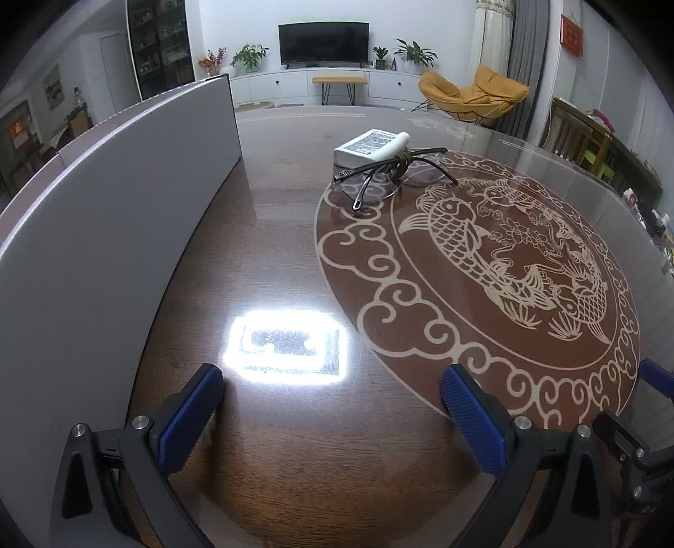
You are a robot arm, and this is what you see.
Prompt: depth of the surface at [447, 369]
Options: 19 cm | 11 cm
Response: 11 cm

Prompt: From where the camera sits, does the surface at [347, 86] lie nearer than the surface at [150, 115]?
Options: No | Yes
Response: No

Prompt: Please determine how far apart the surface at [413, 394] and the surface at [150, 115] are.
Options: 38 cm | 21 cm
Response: 21 cm

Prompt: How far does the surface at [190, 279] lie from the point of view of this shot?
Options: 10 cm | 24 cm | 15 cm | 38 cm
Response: 15 cm

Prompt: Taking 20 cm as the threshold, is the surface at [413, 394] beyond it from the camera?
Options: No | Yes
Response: No

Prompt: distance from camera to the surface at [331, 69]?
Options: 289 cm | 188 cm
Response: 188 cm

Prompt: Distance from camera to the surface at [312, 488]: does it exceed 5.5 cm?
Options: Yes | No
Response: Yes

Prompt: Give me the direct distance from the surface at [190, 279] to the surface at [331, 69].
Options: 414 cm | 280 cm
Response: 280 cm

